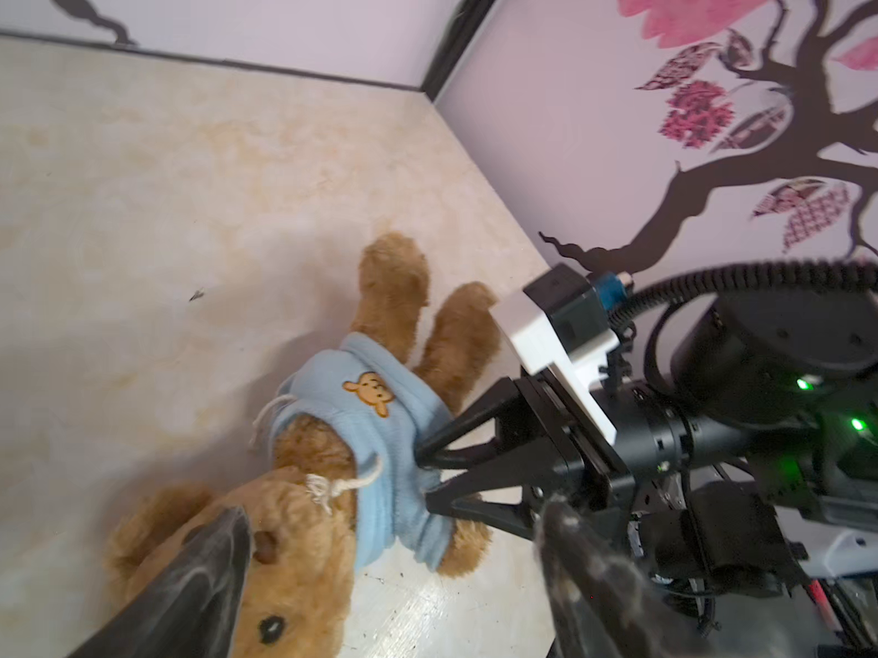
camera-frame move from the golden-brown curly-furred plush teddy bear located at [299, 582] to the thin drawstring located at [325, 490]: 8 mm to the right, 31 mm up and 25 mm forward
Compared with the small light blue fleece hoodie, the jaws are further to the right in the image.
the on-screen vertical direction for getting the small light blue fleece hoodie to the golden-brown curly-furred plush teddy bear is down
